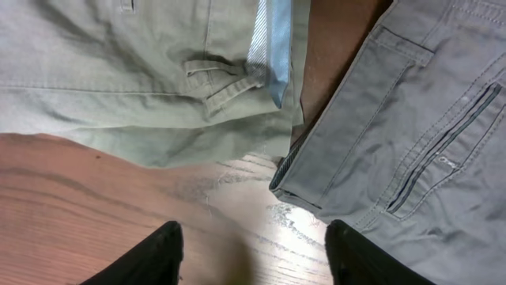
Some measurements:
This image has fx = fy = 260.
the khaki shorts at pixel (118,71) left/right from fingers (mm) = 104 left
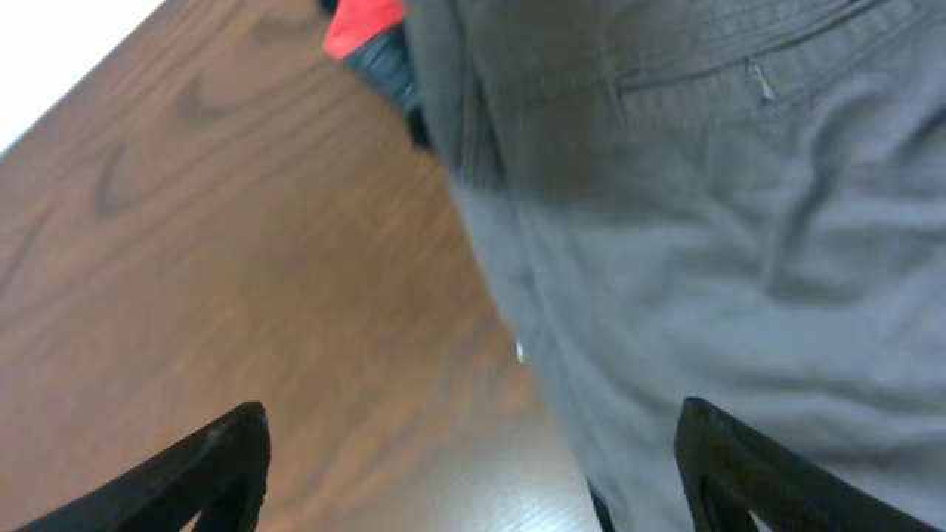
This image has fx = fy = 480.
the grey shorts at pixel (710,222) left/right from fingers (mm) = 118 right
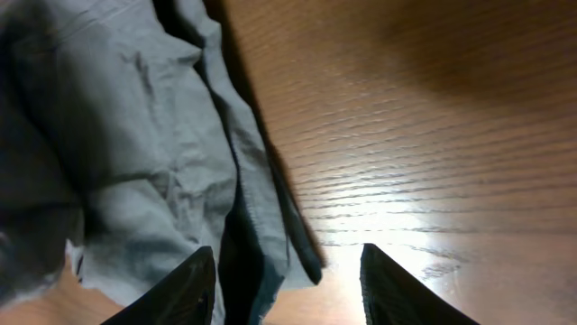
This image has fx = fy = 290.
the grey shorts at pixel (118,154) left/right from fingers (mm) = 148 left
